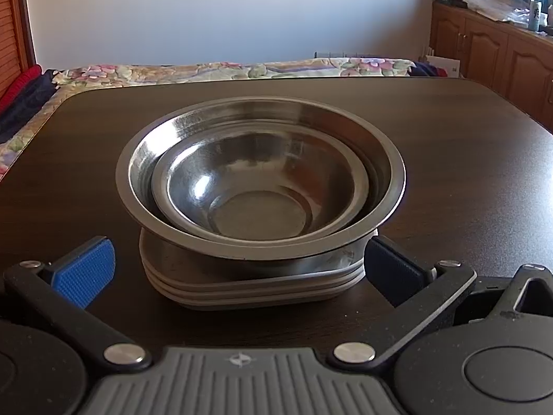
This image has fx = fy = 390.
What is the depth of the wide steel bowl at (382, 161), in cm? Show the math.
Real span ~ 16.6 cm
Opposite edges: (116, 179), (405, 179)
Apparent span = 405 - 116 = 289 px
Distance from the camera = focal length * real span / apparent span = 390 * 16.6 / 289 = 22.4 cm
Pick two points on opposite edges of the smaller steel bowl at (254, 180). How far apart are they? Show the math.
Real span ~ 13.8 cm
Opposite edges: (151, 180), (368, 180)
Apparent span = 368 - 151 = 217 px
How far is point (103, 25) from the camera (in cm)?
215.6
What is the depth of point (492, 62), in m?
1.651
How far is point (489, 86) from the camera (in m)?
1.702
